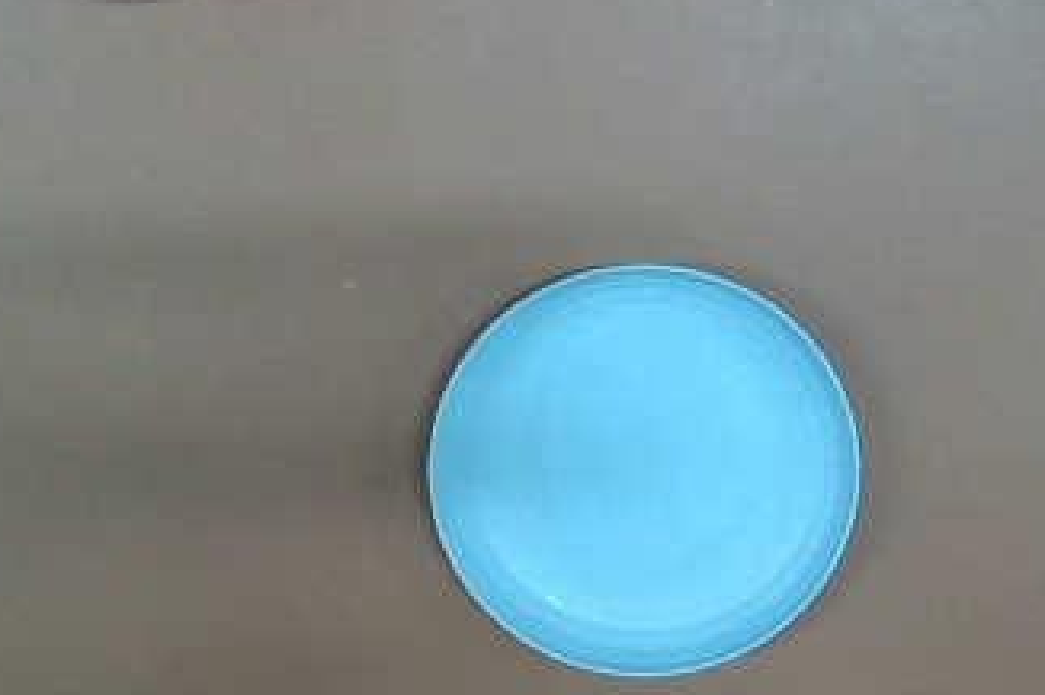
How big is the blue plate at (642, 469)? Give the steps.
Real size ~ 20.3 cm
Edges: (431, 470), (857, 470)
Size in the image = 857 - 431 = 426 px
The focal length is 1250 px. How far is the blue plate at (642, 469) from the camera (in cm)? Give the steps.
Distance = focal length * real size / size in the image = 1250 * 20.3 / 426 = 59.6 cm
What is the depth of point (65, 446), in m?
0.610
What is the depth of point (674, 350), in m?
0.590
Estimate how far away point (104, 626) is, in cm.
62.9
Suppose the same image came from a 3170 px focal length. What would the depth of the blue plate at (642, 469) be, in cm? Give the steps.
Distance = focal length * real size / size in the image = 3170 * 20.3 / 426 = 151.1 cm
